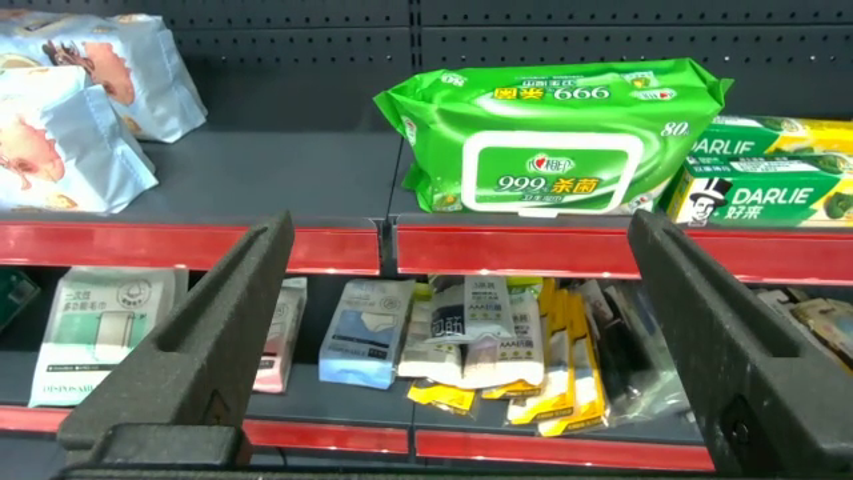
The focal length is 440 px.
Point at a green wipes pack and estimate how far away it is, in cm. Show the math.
Location: (553, 134)
Endpoints: (410, 146), (702, 133)
Span in pixels = √((702 − 410)² + (146 − 133)²) = 292 px
True span ≈ 18.7 cm
Distance = focal length × true span / span in pixels = 440 × 18.7 / 292 = 28.2 cm
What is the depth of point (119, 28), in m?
0.394
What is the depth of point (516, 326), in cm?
66.1
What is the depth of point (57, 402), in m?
0.681
